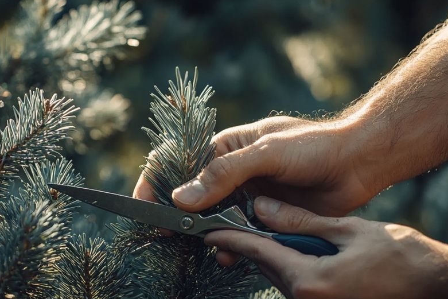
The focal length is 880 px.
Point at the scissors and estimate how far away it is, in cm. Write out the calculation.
Location: (190, 220)
Opposite edges: (47, 185), (337, 249)
Size in pixels = sqrt((337 - 47)**2 + (249 - 185)**2) = 297 px
Real size ~ 20.0 cm
Distance = focal length * real size / size in pixels = 880 * 20.0 / 297 = 59.3 cm
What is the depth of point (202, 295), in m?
0.58
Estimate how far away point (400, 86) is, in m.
0.75
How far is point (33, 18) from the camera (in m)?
0.77
